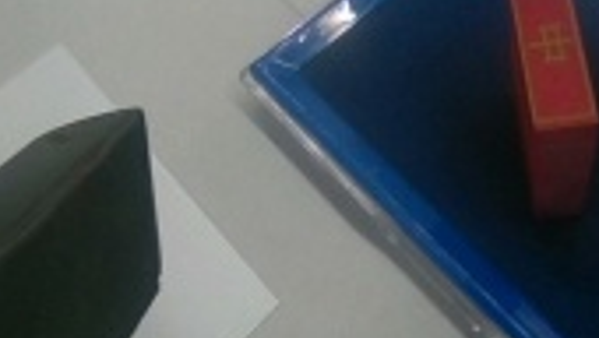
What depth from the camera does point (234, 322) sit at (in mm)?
178

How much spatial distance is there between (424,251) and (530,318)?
0.025 meters

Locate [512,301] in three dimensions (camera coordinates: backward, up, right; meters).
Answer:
(-0.148, -0.026, 0.042)

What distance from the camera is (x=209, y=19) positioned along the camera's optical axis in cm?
21.6

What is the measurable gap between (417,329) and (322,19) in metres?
0.076

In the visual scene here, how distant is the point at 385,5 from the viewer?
0.183m

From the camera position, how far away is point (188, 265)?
0.187m

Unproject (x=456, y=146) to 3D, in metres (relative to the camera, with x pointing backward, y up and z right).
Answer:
(-0.164, 0.005, 0.034)

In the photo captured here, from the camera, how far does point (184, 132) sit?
0.666 feet

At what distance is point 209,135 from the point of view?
0.200 meters

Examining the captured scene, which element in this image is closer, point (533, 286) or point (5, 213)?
point (5, 213)

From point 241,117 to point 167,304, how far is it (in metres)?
0.049

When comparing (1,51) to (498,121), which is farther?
(1,51)

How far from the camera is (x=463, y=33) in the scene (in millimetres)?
175

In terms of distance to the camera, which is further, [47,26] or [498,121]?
[47,26]

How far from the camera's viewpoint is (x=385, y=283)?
0.172 m

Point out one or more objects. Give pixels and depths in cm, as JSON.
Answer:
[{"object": "red block", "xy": [551, 89], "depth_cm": 11.7}, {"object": "blue tray", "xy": [421, 205], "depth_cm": 16.1}]

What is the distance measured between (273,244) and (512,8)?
0.273 ft
